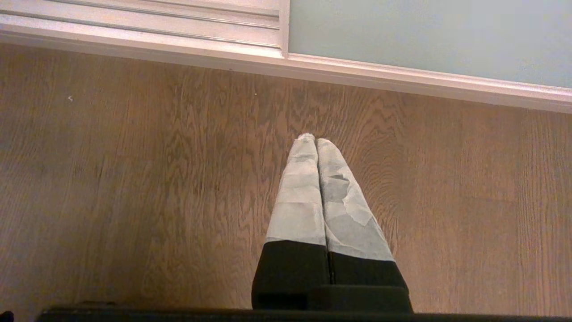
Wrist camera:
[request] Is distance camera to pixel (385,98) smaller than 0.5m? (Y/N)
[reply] N
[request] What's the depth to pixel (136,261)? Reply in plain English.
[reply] The camera is 0.602m from pixel (136,261).
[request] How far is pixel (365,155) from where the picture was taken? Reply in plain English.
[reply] Maybe 0.646m.
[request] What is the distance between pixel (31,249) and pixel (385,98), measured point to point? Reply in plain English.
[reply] About 0.830m apart.
